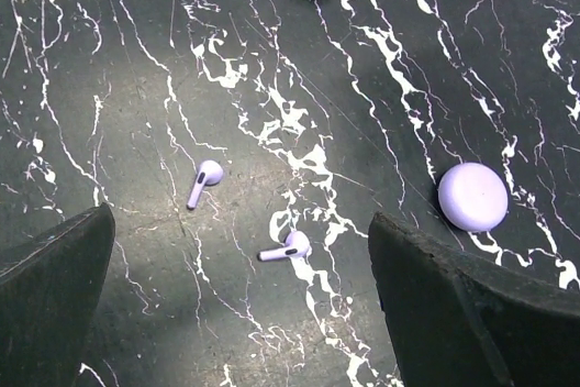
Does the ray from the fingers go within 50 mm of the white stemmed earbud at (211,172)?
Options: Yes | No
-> No
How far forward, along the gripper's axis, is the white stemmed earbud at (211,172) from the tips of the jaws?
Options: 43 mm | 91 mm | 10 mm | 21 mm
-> 91 mm
